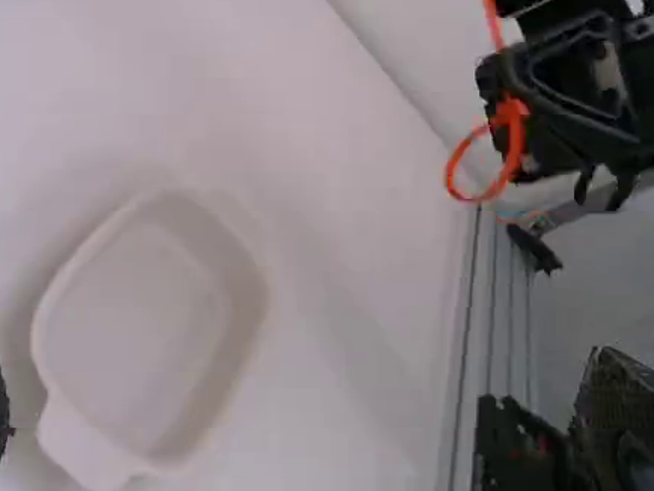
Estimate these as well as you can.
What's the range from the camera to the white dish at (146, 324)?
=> 41.8 cm
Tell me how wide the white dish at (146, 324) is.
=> 14.4 cm
